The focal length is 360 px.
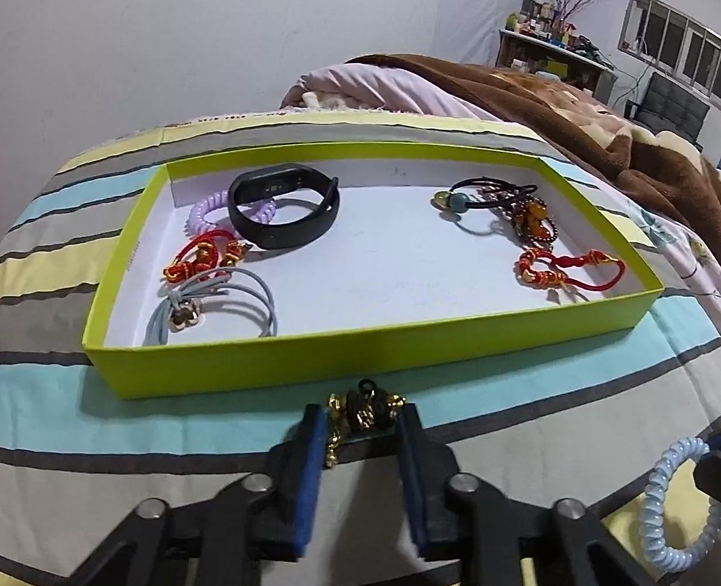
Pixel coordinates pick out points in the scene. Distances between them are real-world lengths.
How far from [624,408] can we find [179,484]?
0.197m

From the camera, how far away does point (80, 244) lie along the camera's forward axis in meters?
0.185

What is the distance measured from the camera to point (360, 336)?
0.113 meters

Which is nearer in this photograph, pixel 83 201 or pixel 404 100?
pixel 83 201

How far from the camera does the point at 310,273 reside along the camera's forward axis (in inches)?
6.85

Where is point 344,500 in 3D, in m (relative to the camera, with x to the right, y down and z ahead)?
(-0.005, 0.068, 0.103)

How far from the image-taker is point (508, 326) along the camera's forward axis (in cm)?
12.9

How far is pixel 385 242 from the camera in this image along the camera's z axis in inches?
7.72

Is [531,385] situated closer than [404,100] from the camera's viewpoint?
Yes

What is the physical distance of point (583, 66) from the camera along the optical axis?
1581 mm

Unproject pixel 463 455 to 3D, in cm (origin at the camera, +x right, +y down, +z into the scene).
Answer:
(3.8, 5.9, 11.7)

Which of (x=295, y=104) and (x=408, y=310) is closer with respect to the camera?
(x=408, y=310)

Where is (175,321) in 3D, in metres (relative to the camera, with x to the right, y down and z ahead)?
(-0.082, 0.012, 0.143)

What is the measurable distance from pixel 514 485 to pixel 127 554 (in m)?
0.124

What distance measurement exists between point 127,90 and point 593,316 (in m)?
1.255

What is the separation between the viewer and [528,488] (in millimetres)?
108

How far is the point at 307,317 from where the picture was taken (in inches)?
6.06

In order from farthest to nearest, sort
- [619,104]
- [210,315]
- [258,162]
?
[619,104], [258,162], [210,315]

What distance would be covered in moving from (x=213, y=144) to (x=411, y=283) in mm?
236

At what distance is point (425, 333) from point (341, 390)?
39 mm

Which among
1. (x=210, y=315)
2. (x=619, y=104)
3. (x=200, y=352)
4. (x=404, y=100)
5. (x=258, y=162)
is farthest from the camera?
(x=619, y=104)

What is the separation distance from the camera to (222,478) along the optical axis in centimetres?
10.3

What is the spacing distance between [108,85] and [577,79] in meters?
2.465
